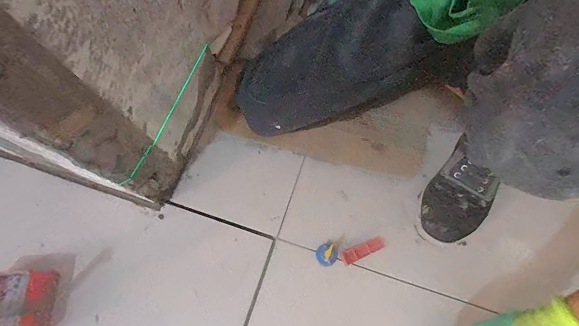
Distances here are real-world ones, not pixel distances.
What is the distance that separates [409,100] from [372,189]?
17.4 centimetres

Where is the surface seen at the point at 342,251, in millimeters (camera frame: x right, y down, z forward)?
(85, 142, 484)

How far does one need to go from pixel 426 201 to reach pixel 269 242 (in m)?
0.263

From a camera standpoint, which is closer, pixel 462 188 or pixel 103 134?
pixel 103 134

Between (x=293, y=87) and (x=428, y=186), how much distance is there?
11.05 inches

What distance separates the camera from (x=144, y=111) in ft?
1.326

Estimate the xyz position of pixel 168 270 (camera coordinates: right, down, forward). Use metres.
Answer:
(-0.195, 0.172, 0.485)

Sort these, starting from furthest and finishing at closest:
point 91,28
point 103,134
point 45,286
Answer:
point 45,286, point 103,134, point 91,28

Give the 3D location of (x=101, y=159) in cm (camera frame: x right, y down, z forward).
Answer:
(-23.1, -0.4, 37.0)

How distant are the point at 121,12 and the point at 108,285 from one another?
0.401 meters

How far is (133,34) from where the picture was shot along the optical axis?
0.341 metres

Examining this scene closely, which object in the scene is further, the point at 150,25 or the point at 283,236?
the point at 283,236

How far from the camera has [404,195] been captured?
1.702ft

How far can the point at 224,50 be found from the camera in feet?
1.932

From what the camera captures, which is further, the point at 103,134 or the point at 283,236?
the point at 283,236

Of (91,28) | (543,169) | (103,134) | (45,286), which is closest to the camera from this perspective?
(543,169)

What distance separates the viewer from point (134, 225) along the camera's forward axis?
1.701 ft

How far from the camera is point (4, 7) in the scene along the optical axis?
217 mm

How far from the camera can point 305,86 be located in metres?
0.528

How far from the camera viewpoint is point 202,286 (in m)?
0.475

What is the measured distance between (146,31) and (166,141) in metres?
0.168

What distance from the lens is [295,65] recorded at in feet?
1.678

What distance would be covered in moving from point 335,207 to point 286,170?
0.350 feet
